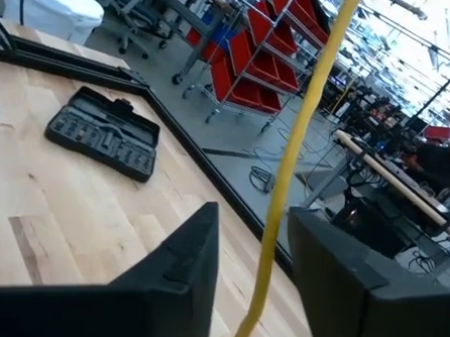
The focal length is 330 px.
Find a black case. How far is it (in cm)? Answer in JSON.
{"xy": [96, 126], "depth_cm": 49.7}
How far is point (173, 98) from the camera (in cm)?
314.8
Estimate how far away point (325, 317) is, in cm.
7.6
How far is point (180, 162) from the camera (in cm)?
60.7
